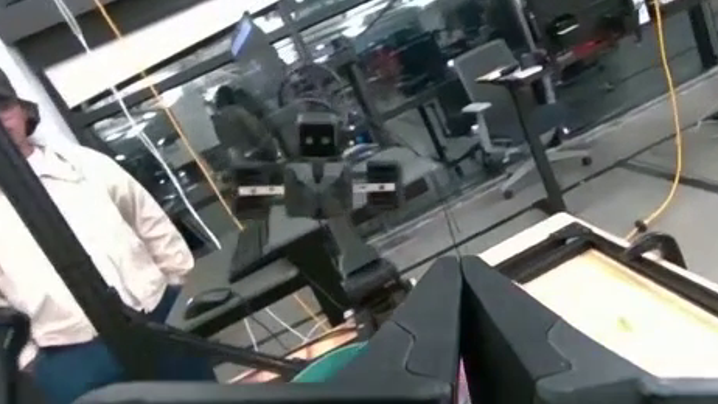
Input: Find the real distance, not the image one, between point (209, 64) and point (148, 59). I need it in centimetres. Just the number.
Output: 41
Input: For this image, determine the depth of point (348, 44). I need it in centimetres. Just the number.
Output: 396
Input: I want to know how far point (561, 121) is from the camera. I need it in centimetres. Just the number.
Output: 357
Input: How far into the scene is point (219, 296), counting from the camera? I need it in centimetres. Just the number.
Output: 127
